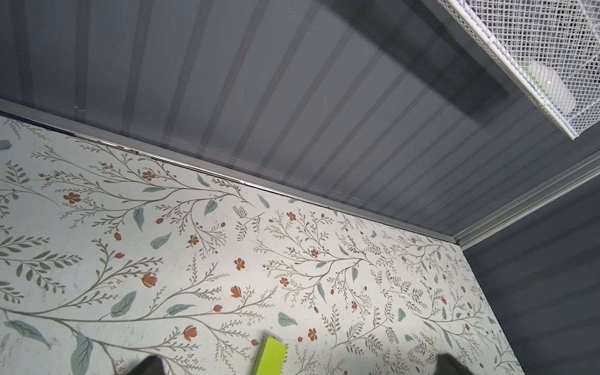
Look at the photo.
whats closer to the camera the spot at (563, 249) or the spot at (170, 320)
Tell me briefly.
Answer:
Should be the spot at (170, 320).
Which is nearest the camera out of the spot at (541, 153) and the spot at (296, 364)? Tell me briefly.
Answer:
It looks like the spot at (296, 364) is nearer.
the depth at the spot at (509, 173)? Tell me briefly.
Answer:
The camera is 68.2 cm from the spot at (509, 173).
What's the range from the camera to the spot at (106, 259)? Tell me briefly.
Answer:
It's 30.1 cm away.
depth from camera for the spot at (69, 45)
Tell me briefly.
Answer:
Close to 33.9 cm.
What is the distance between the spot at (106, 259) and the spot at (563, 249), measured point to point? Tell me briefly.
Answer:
It's about 95.1 cm.
